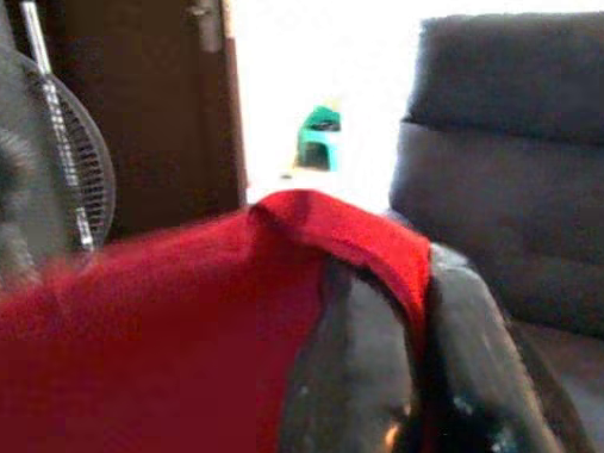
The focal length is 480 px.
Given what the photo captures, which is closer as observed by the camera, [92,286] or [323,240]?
[323,240]

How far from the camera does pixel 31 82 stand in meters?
0.577

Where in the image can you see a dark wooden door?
[130, 80]

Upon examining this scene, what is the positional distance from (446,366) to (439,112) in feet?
2.890

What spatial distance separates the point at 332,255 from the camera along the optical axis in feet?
0.257

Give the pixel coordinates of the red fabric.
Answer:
(130, 352)

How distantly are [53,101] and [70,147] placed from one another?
0.054 meters

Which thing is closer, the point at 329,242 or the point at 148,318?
the point at 329,242

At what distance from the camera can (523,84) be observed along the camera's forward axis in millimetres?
800

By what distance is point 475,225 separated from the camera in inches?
32.76

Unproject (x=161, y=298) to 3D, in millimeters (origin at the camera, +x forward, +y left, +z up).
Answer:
(99, 28, -15)

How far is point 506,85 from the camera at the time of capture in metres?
0.810

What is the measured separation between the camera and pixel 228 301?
9.7 centimetres

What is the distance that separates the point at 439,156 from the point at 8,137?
65.6cm

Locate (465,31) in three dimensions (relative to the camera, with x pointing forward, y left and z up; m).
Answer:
(0.831, -0.285, 0.339)

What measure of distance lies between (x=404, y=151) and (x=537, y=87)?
25.3 centimetres

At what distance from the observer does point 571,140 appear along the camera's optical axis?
2.604 feet

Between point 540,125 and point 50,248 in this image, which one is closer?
point 50,248

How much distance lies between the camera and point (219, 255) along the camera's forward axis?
0.317 feet
